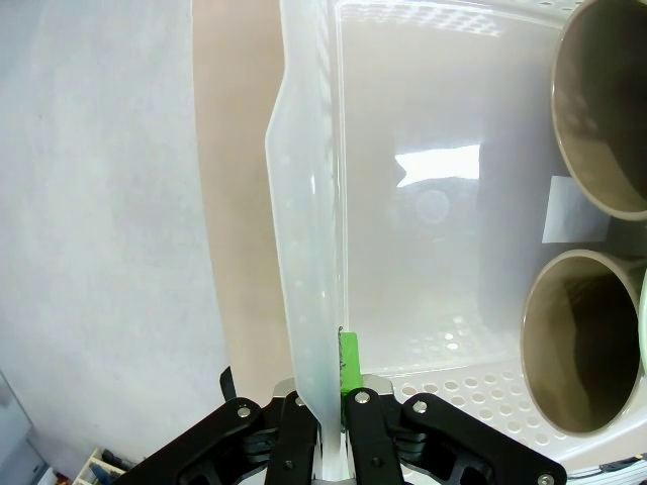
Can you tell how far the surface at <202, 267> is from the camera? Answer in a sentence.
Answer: The surface at <202, 267> sits 1.263 m from the camera.
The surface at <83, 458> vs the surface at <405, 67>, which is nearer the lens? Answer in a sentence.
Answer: Comparing how far the surface at <83, 458> and the surface at <405, 67> are from the camera, the nearer is the surface at <405, 67>.
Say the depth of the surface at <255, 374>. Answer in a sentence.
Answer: In this image, the depth of the surface at <255, 374> is roughly 0.269 m.
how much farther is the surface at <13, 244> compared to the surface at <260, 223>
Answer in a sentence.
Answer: The surface at <13, 244> is farther from the camera than the surface at <260, 223> by 1.220 m.
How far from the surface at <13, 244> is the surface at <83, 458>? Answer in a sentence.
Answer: As the crow flies, the surface at <83, 458> to the surface at <13, 244> is 2.233 m.
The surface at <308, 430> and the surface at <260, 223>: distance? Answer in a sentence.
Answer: Measured in 3D, the distance from the surface at <308, 430> to the surface at <260, 223> is 0.144 m.
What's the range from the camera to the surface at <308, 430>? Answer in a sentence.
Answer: The distance between the lens and the surface at <308, 430> is 0.091 m.
